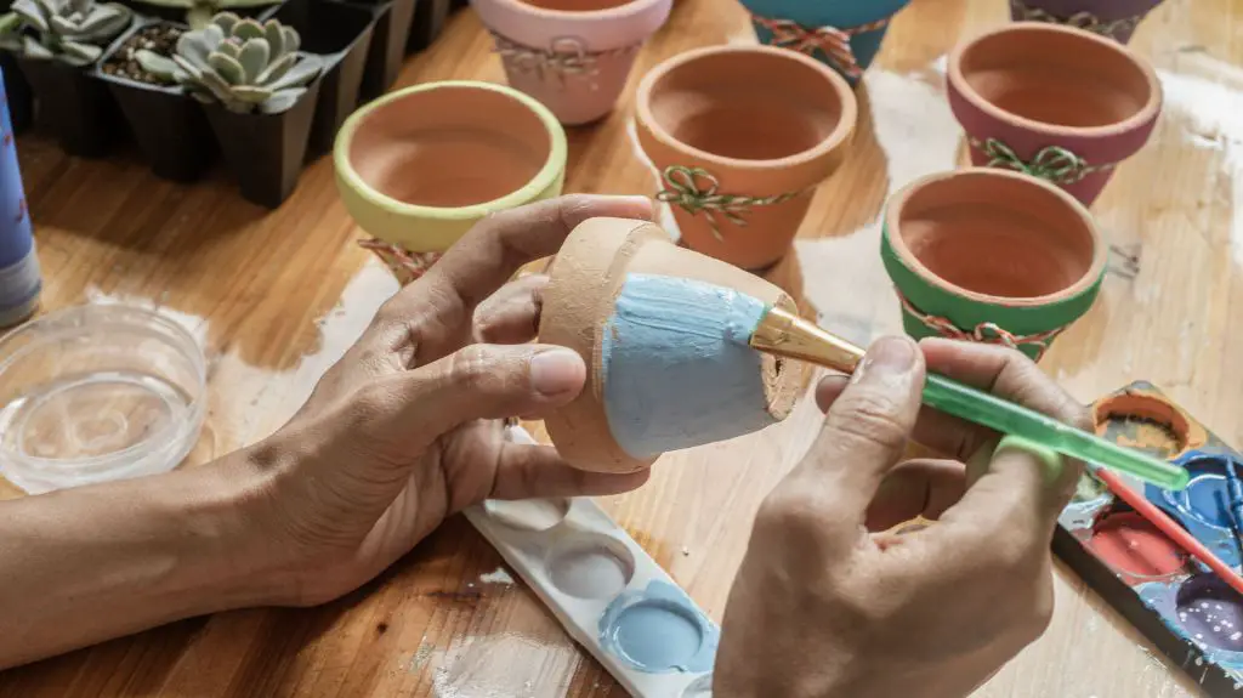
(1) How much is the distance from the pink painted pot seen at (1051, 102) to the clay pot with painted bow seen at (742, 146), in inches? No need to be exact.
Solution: Approximately 5 inches.
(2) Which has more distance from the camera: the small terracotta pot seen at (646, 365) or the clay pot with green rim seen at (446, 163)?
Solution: The clay pot with green rim is further.
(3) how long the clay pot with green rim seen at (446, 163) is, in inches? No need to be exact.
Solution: Around 3 inches, longest side.
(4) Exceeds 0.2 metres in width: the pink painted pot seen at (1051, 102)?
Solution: no
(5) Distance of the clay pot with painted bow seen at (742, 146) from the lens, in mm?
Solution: Looks like 671 millimetres.
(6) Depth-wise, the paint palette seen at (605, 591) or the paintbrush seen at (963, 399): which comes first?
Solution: The closer one is the paintbrush.
